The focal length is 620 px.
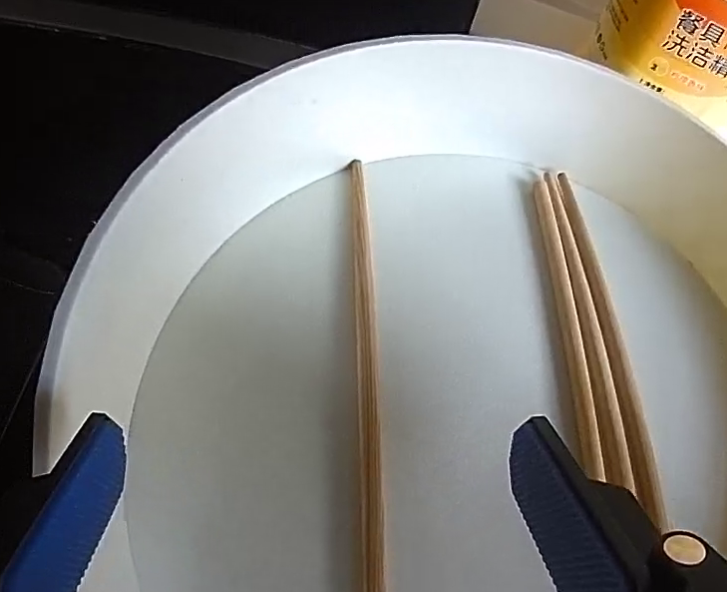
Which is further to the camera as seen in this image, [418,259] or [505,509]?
[418,259]

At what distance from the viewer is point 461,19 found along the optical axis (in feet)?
0.883

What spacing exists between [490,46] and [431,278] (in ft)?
0.299

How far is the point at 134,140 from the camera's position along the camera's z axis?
0.263 m

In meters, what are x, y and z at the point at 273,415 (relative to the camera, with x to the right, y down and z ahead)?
(-0.028, 0.038, 0.191)

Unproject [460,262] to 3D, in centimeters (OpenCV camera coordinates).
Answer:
(3.7, -1.3, 23.3)

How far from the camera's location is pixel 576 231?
0.248m

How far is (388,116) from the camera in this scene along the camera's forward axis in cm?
23.0

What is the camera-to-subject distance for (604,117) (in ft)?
0.777

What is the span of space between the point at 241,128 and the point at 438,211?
0.295ft

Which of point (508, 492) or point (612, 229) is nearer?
point (508, 492)

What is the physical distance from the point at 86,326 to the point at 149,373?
50 millimetres

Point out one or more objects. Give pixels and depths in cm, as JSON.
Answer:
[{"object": "white round tray", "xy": [120, 233], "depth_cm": 15.2}, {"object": "single chopstick", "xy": [369, 492], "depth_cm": 18.4}]

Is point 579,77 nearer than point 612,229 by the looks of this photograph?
Yes

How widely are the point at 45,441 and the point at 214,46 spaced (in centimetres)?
24.5

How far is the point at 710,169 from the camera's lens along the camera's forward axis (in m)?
0.229

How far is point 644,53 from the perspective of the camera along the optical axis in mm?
252

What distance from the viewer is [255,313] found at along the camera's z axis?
0.677 ft
